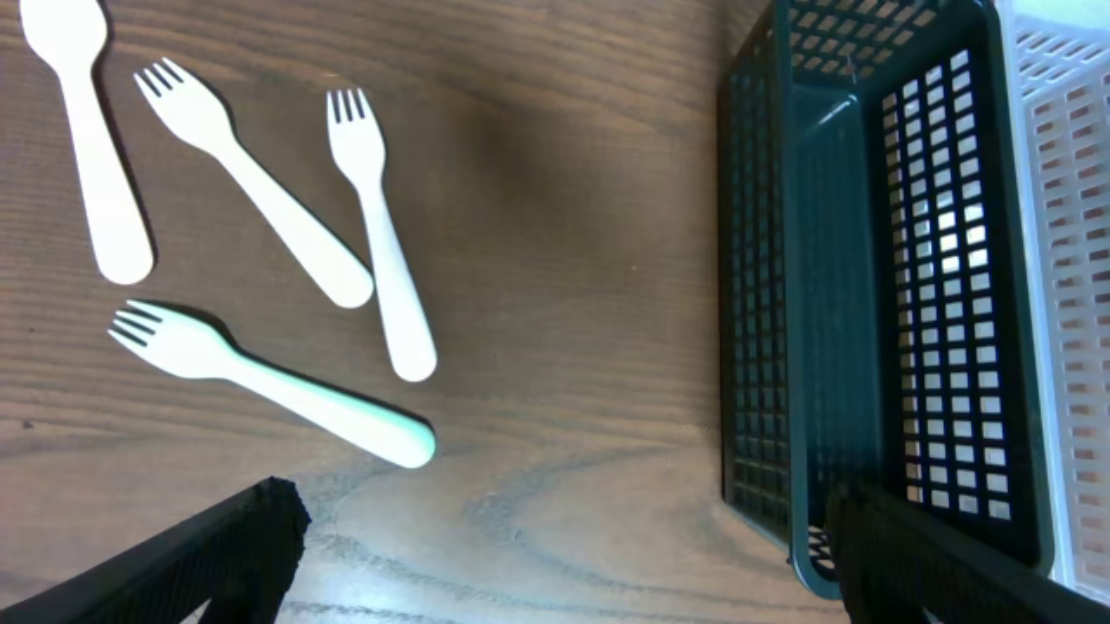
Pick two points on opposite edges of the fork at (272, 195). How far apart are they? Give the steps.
Real size ≈ 15.7 cm
Opposite edges: (151, 68), (368, 297)
Apparent size = √((368 - 151)² + (297 - 68)²) = 315 px
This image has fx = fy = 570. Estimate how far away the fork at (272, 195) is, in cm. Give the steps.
Depth = focal length · real size / apparent size = 570 · 15.7 / 315 = 28.4 cm
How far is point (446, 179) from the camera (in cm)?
30.1
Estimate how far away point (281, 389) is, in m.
0.266
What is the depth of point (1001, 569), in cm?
6.8
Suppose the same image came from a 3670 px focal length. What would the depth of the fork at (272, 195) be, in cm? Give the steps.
Depth = focal length · real size / apparent size = 3670 · 15.7 / 315 = 182.9 cm
